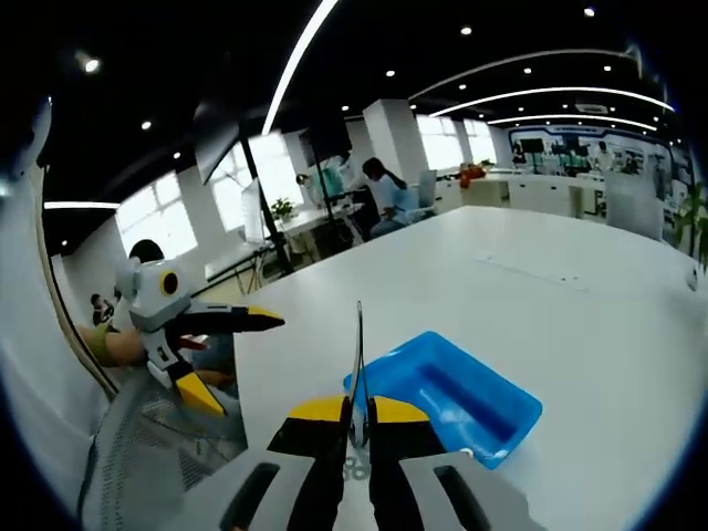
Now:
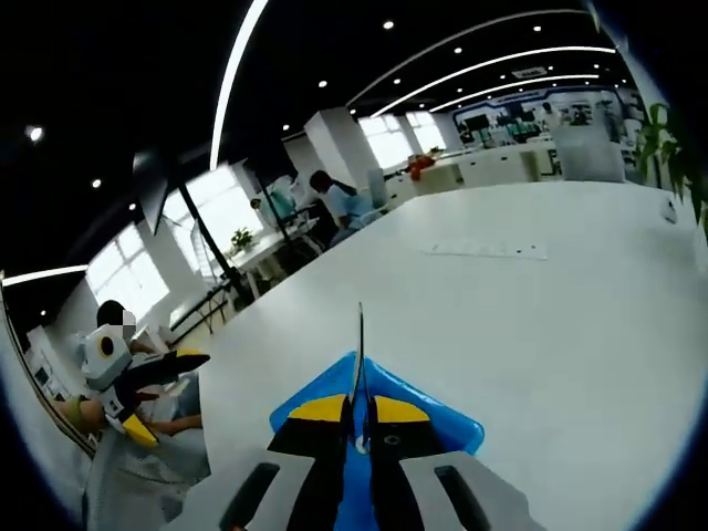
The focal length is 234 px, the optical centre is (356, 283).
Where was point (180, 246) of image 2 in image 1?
[217, 202]
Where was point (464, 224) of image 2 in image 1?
[514, 243]
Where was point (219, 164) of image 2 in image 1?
[272, 130]
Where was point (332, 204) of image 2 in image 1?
[380, 193]
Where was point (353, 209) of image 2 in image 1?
[399, 203]
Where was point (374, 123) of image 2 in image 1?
[431, 123]
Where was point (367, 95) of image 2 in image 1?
[430, 94]
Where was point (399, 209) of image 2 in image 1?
[451, 214]
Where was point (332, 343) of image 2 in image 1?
[388, 322]
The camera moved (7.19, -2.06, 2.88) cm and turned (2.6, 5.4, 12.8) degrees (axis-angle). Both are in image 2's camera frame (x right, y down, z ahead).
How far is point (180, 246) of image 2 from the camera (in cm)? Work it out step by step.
In image 1: (217, 202)
Lens distortion: too large to triangulate
Depth ≈ 320.1 cm
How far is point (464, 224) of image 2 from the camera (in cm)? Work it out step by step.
In image 1: (514, 243)
Lens distortion: too large to triangulate
Depth ≈ 55.3 cm
